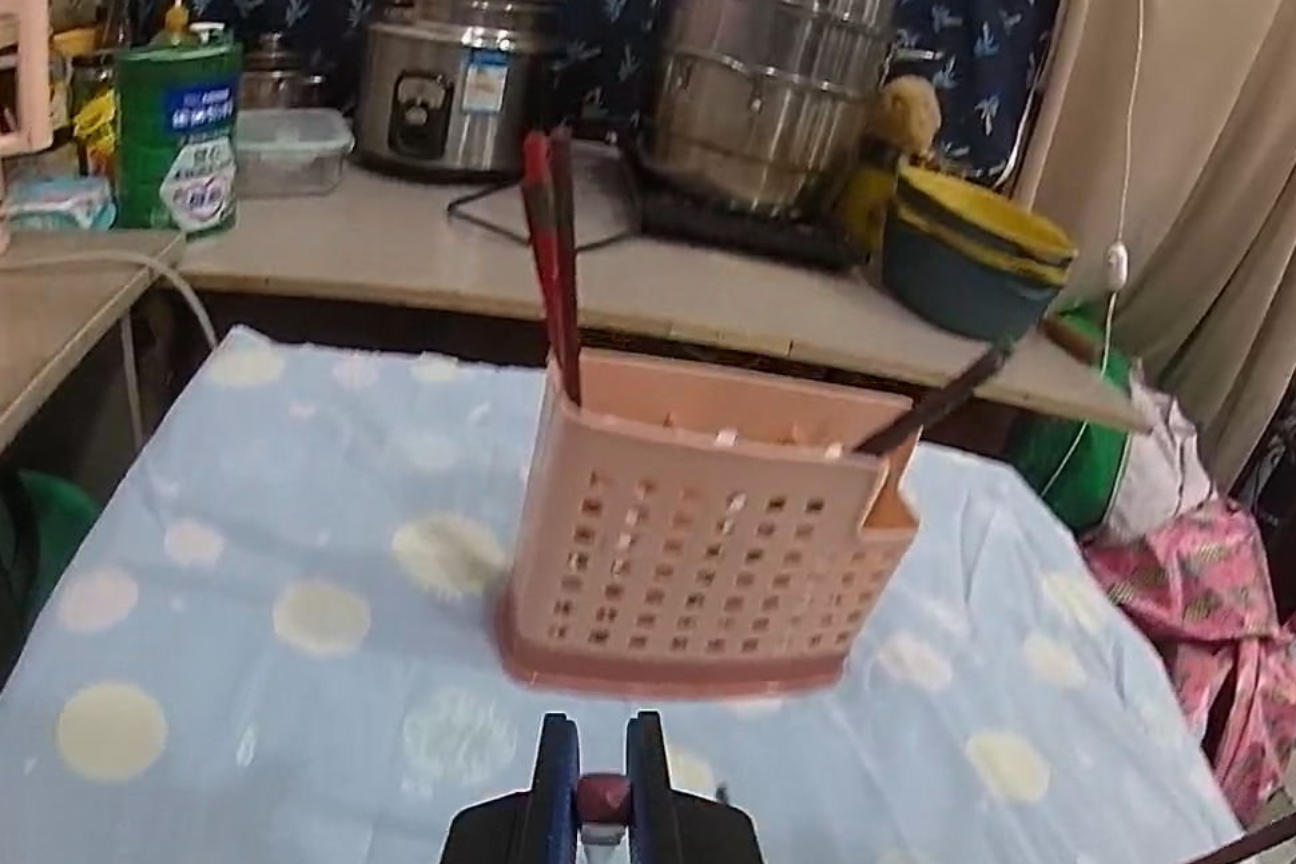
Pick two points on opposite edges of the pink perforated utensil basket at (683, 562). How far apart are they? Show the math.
True span: about 15.8 cm
Opposite edges: (689, 696), (735, 370)
Apparent span = sqrt((735 - 689)^2 + (696 - 370)^2) = 329 px
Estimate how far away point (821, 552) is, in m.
0.36
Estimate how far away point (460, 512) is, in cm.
46.7
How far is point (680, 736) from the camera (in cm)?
37.7
